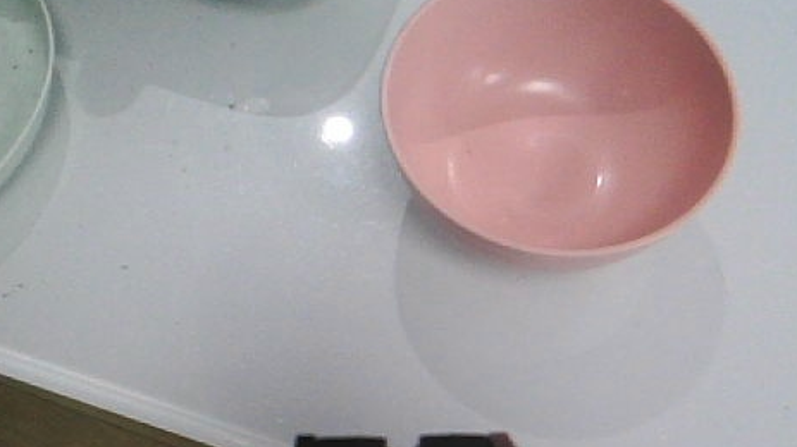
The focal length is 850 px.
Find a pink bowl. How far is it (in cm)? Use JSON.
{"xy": [558, 109], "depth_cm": 38.1}
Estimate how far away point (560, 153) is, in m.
0.371
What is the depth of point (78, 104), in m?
0.392
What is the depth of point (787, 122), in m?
0.391
